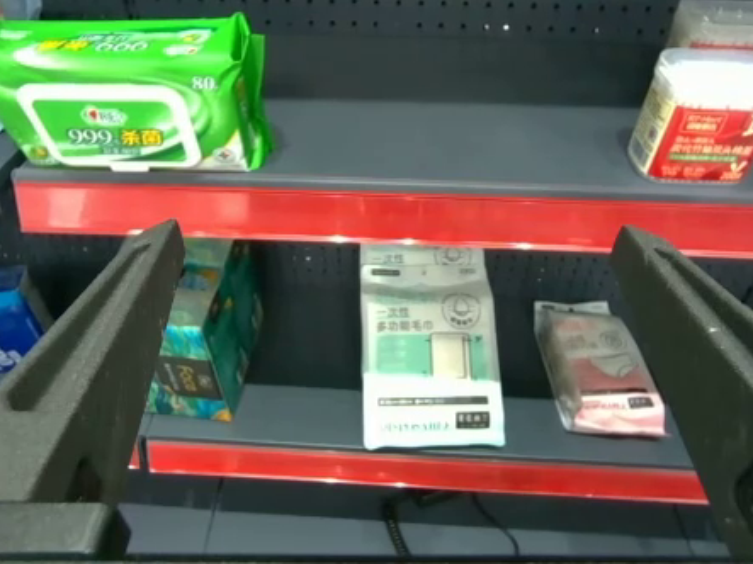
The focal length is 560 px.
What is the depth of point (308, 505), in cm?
99.4
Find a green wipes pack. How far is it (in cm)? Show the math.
Pixel: (128, 95)
Edges: (109, 21), (113, 169)
Apparent size = √((113 - 109)² + (169 - 21)²) = 148 px
Actual size ≈ 10.5 cm
Distance from the camera = focal length × actual size / apparent size = 560 × 10.5 / 148 = 39.7 cm
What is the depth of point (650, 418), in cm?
69.8
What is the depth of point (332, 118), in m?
0.50
